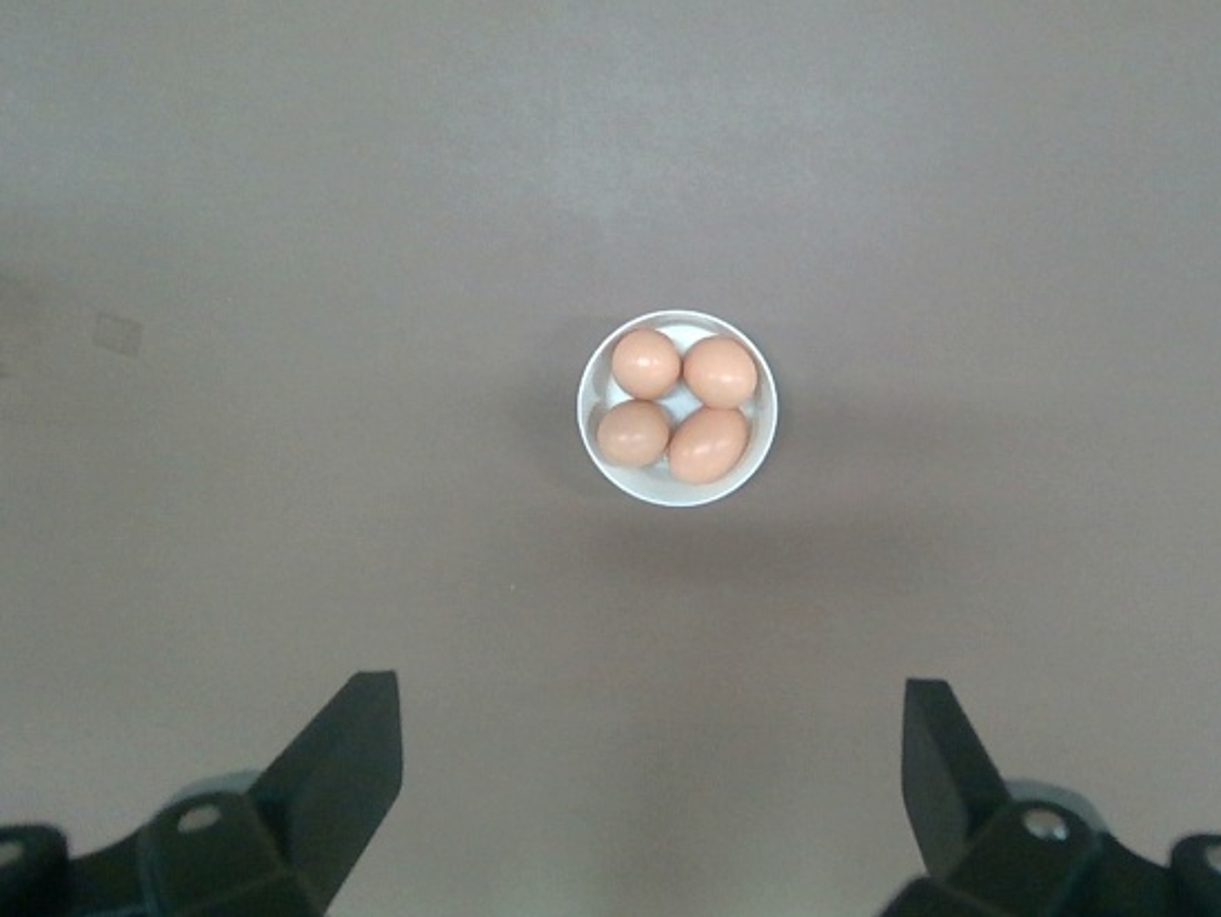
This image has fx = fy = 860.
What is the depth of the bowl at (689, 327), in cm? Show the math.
Physical size ≈ 12.0 cm
Edges: (578, 408), (775, 408)
Size in the image = 775 − 578 = 197 px
Distance = focal length × physical size / size in the image = 860 × 12.0 / 197 = 52.4 cm
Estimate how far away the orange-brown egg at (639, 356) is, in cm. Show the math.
Physical size ≈ 4.0 cm
Edges: (622, 339), (670, 387)
Size in the image = √((670 − 622)² + (387 − 339)²) = 68 px
Distance = focal length × physical size / size in the image = 860 × 4.0 / 68 = 50.6 cm
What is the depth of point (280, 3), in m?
0.520
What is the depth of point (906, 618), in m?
0.584
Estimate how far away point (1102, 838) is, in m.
0.104
